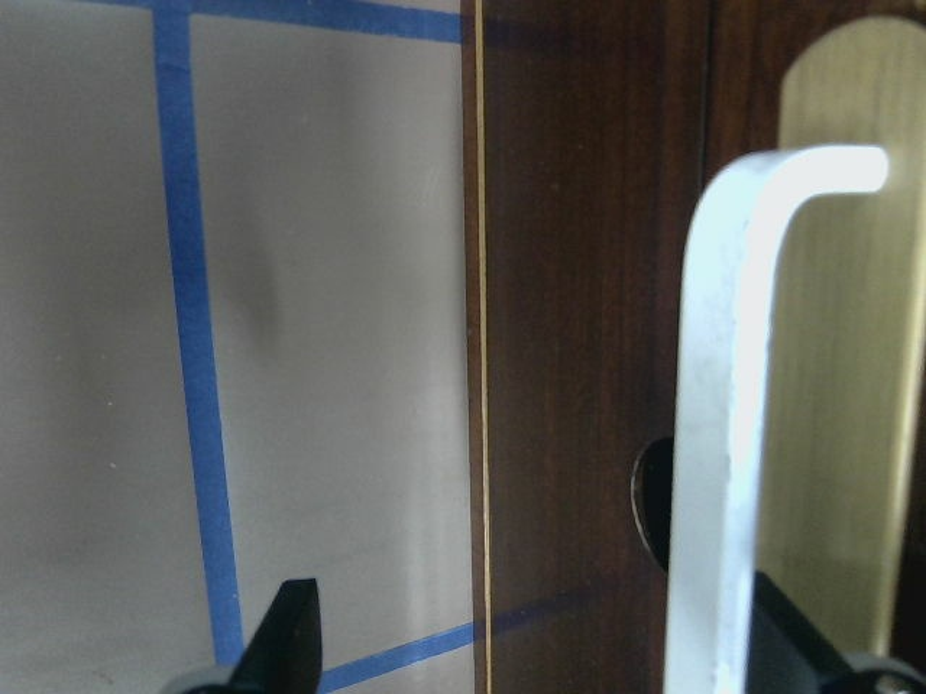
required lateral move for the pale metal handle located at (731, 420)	Right
